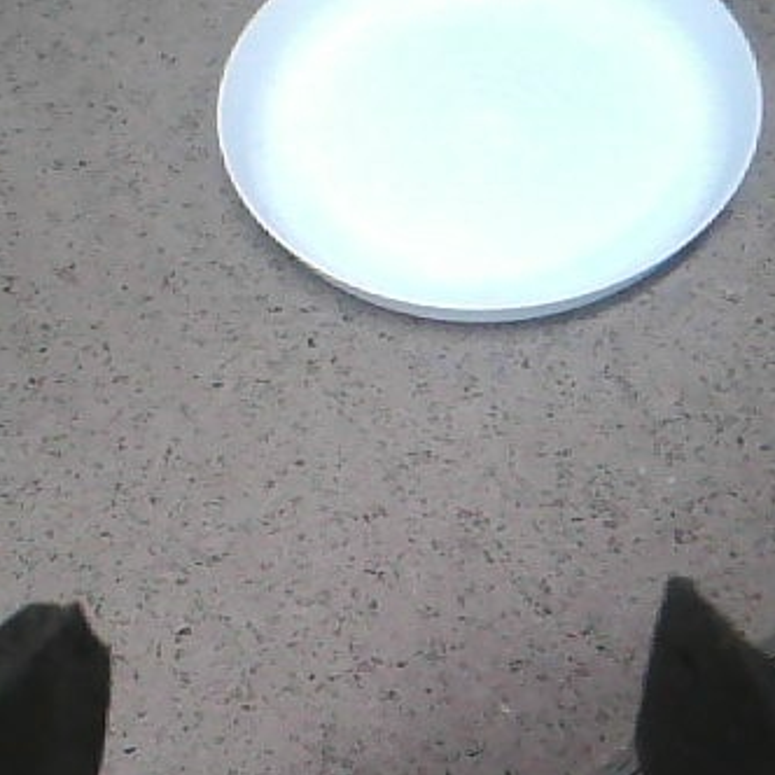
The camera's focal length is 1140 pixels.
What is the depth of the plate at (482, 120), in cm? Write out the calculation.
True size: about 18.3 cm
Edges: (218, 121), (759, 121)
Size in the image = 759 - 218 = 541 px
Distance from the camera = focal length * true size / size in the image = 1140 * 18.3 / 541 = 38.6 cm
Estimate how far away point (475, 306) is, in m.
0.35
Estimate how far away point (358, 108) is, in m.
0.41
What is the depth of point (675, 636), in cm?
11.2
